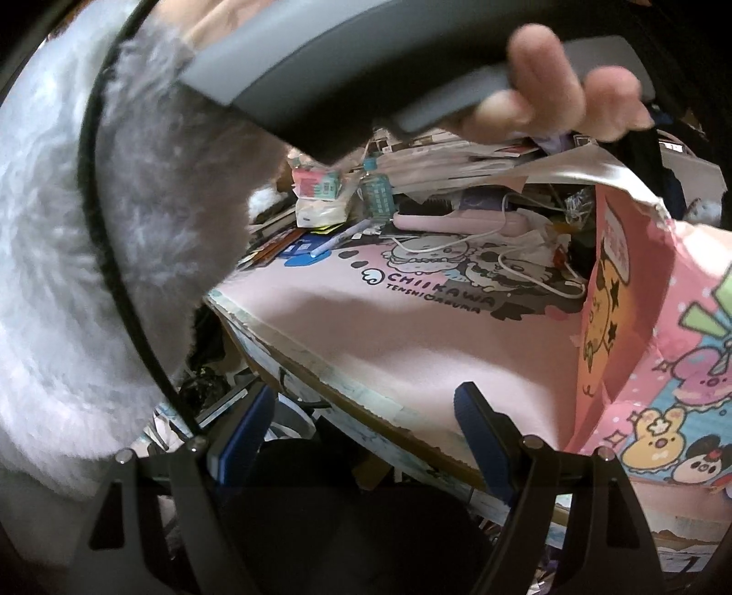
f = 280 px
distance camera to the tabletop near (411, 338): 22.4cm
range to point (206, 371): 106.9cm
point (379, 386) z distance from camera: 19.3cm
distance camera to point (373, 483): 68.0cm
